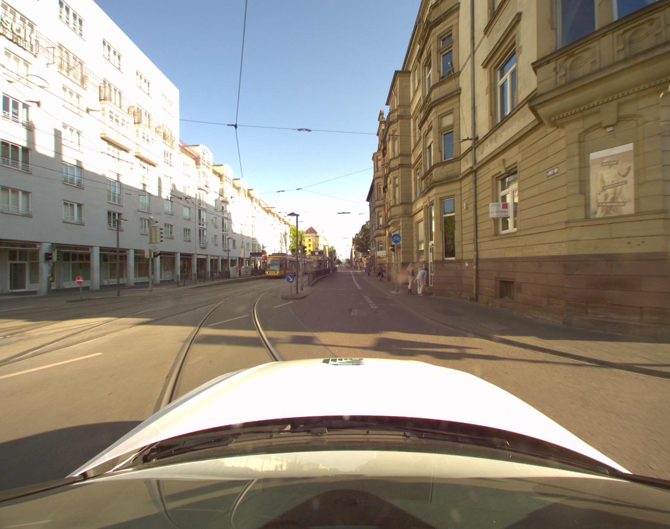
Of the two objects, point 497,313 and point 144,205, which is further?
point 144,205

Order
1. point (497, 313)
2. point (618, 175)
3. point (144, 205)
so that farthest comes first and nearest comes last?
1. point (144, 205)
2. point (497, 313)
3. point (618, 175)

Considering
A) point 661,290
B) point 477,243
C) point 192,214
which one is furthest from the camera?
point 192,214

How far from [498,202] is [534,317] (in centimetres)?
410

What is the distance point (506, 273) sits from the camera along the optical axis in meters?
8.44

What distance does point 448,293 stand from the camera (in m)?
11.8

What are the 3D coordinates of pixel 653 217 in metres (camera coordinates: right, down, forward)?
(6.37, -0.92, 5.10)

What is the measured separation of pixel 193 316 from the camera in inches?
266

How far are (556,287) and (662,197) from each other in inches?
101

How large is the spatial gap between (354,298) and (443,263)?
4.58m

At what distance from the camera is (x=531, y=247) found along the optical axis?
7.39 meters

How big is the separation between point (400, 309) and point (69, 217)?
964 inches

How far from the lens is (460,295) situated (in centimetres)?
1140

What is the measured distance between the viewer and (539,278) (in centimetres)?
700

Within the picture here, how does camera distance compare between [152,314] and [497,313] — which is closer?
[152,314]

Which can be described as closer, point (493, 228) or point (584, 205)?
point (584, 205)

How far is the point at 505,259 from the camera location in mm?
8456

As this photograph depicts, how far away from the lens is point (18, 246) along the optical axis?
58.4ft

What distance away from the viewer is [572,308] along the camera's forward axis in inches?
235

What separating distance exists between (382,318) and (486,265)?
5272mm

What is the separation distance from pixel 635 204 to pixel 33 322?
13.6m

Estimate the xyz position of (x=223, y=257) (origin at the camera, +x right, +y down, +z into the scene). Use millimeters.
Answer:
(-19163, -956, 41246)

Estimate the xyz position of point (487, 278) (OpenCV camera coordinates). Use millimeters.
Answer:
(5618, 576, 9553)
